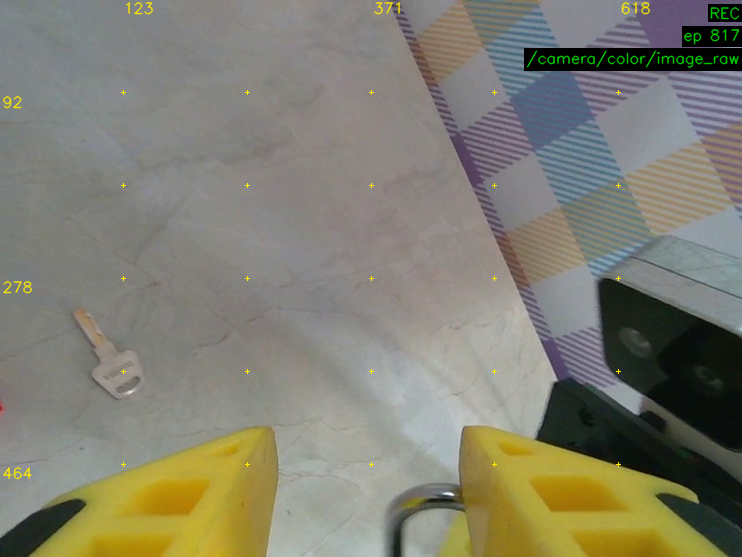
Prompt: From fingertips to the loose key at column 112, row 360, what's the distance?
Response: Roughly 201 mm.

